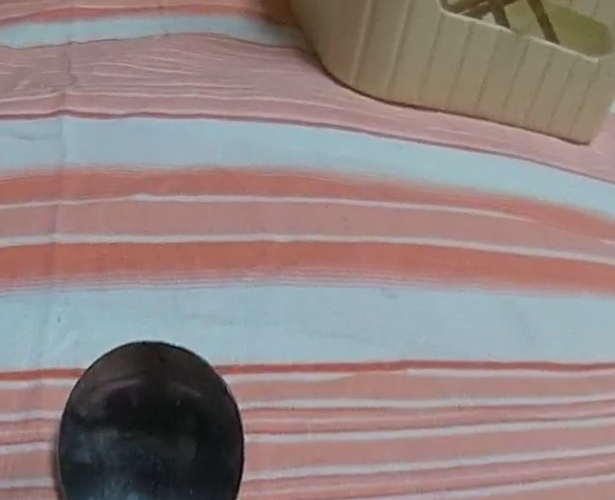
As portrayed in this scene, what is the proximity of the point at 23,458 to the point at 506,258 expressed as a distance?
0.16 metres

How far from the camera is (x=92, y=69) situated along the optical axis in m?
0.23

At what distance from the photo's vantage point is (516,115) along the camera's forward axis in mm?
269

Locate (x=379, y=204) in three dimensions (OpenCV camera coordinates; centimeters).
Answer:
(2.4, -1.5, 19.3)

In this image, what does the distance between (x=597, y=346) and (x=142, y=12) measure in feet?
0.83

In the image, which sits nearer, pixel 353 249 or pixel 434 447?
pixel 434 447

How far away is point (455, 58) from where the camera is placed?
0.25 metres

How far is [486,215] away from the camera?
20.6 centimetres

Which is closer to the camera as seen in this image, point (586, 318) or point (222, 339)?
point (222, 339)

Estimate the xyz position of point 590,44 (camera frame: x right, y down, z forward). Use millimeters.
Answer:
(139, -103, 248)

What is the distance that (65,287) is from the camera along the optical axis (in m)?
0.14

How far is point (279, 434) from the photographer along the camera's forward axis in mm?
124

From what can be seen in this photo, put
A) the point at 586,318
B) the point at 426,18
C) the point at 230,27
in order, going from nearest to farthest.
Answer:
the point at 586,318 → the point at 426,18 → the point at 230,27

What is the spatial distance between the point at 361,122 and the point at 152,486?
17.3cm

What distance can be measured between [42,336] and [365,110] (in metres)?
0.16

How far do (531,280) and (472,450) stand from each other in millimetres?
73

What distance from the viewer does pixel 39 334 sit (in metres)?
0.13

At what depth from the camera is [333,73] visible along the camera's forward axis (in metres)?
0.26

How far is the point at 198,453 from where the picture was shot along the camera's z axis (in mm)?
98

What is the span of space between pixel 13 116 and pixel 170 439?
15.1cm

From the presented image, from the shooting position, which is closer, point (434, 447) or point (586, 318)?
point (434, 447)

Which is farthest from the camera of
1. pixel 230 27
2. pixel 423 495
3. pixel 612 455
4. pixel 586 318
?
pixel 230 27

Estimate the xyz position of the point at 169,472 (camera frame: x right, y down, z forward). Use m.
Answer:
(-0.023, 0.038, 0.095)
